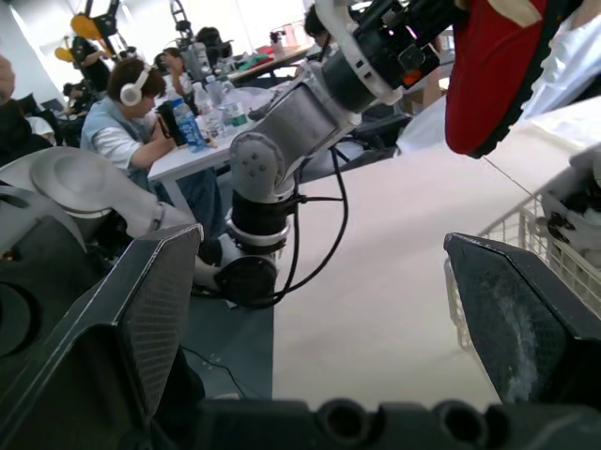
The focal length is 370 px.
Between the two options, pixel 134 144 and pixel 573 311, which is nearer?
pixel 573 311

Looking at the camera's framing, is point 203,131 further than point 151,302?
Yes

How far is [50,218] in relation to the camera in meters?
0.258

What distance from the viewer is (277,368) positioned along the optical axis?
1.314ft

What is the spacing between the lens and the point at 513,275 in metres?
0.072

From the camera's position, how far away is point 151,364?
69 mm

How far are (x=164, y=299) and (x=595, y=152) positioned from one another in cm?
22.9

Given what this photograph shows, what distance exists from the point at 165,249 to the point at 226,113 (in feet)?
4.117

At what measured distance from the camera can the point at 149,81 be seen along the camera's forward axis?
1.376 meters

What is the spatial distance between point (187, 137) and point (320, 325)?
989 millimetres

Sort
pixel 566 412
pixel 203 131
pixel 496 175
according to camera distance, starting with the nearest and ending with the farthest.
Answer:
1. pixel 566 412
2. pixel 496 175
3. pixel 203 131

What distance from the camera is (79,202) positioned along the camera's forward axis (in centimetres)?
29.2

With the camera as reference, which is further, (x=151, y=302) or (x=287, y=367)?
(x=287, y=367)

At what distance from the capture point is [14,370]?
0.725 feet

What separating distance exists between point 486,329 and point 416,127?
1.011 m

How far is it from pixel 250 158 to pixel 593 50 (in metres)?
0.945

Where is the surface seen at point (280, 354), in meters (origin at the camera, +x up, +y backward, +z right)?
(-0.150, -0.415, -0.019)

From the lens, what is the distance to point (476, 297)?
0.085 metres

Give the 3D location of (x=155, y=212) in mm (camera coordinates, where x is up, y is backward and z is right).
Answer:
(10, -357, -138)

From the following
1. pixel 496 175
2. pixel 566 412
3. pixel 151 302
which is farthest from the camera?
pixel 496 175

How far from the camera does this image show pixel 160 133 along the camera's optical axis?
1438mm

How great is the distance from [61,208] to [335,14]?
246 mm

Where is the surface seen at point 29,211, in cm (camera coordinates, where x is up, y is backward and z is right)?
(0.8, -25.1, -18.4)
